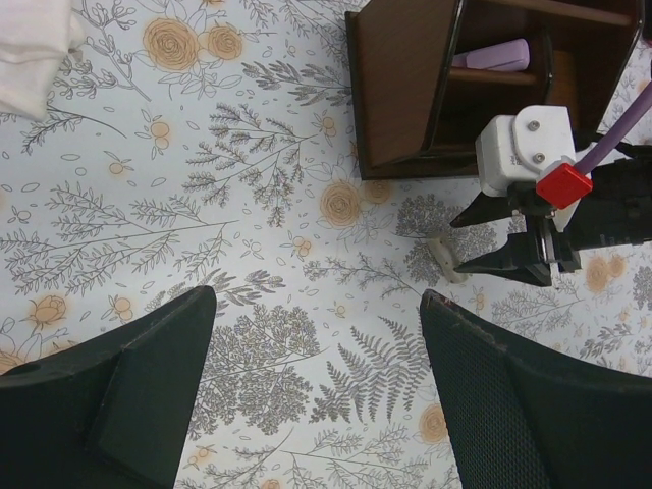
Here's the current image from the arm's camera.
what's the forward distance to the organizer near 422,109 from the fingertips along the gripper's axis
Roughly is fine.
about 17 cm
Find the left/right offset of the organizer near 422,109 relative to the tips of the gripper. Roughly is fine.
right 7 cm
